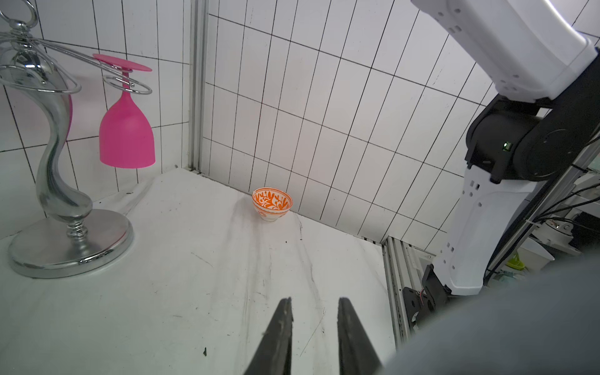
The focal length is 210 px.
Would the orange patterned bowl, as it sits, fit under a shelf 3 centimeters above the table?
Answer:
No.
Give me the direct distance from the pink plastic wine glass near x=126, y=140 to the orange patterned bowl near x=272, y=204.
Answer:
35.2 centimeters.
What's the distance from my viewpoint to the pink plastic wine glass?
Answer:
37.3 centimeters.
